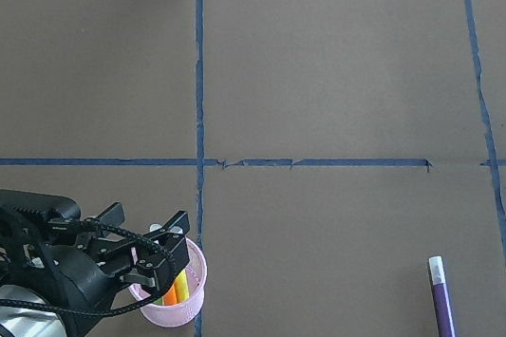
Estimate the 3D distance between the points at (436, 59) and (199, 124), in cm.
36.3
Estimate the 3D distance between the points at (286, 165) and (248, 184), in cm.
5.9
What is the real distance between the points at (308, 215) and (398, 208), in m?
0.12
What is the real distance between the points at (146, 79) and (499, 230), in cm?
52.1
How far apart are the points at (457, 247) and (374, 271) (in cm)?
11.4
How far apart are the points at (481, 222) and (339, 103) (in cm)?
25.1
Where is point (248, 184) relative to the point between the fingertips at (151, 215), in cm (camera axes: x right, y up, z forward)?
10.8, 5.1, 23.1
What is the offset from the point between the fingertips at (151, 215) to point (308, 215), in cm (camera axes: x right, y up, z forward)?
18.6, 1.0, 21.3
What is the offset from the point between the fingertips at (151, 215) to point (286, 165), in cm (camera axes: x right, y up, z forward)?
16.0, 7.7, 23.8
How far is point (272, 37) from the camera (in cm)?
97.5
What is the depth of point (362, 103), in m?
0.93
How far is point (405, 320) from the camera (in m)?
0.82
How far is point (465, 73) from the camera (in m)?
0.95
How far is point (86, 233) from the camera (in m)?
0.61
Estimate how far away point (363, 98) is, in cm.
93.8
